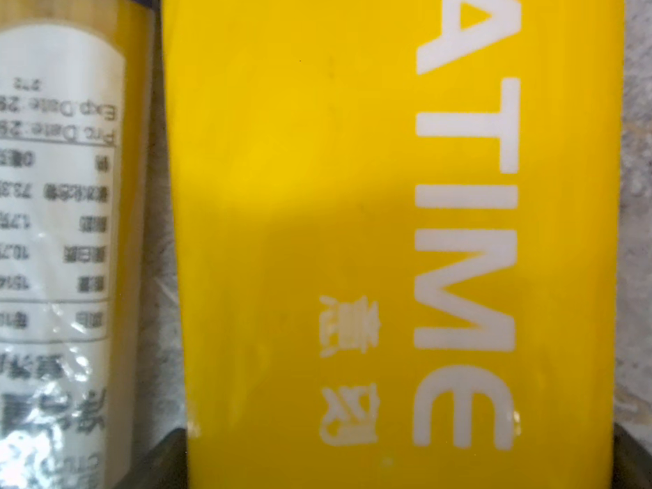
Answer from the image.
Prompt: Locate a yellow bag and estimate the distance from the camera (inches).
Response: (x=392, y=102), 2.6 inches

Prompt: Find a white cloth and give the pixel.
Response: I don't see a white cloth.

